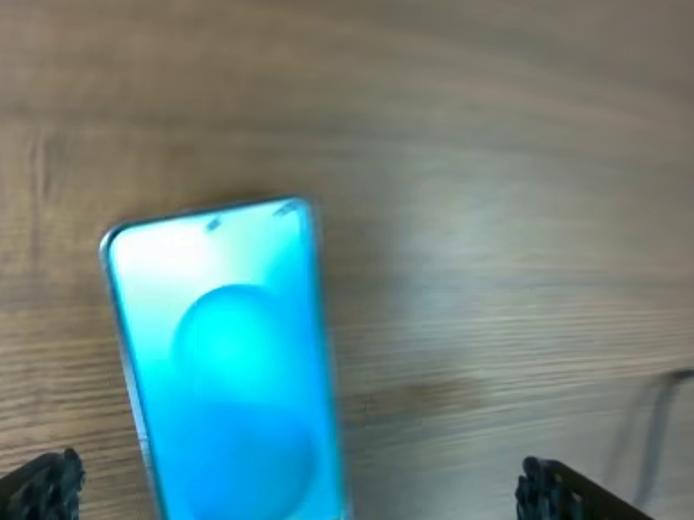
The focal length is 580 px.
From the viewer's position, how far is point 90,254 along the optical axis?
0.17 metres

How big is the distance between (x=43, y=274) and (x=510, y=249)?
0.19 m

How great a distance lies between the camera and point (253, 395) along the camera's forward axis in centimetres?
19.8

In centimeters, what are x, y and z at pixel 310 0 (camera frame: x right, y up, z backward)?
(-1.3, 8.8, -20.0)

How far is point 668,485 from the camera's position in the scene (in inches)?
14.64

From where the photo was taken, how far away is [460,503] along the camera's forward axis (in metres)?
0.27

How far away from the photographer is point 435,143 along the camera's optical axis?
0.24m

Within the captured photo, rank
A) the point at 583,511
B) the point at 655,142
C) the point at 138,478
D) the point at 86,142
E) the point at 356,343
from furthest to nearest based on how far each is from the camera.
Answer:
the point at 655,142 > the point at 356,343 > the point at 138,478 > the point at 86,142 > the point at 583,511

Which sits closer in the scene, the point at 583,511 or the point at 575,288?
the point at 583,511

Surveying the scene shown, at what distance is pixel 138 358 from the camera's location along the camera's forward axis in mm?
177

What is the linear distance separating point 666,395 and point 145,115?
13.15 inches

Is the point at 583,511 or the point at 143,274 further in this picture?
the point at 143,274

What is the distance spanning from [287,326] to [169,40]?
10.0cm

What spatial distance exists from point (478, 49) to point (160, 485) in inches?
8.10

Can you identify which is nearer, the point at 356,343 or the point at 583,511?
the point at 583,511

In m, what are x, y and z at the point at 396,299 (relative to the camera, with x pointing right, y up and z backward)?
(0.019, -0.016, -0.237)

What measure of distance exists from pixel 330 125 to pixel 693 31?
22.5 centimetres

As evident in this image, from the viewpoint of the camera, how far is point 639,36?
0.966 feet

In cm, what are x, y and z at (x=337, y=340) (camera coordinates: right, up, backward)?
(-0.4, -3.1, -22.4)

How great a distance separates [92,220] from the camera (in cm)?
17.1

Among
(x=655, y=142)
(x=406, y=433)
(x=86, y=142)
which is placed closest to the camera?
(x=86, y=142)

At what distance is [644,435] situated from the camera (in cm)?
34.8

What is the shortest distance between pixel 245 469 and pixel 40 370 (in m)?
0.08
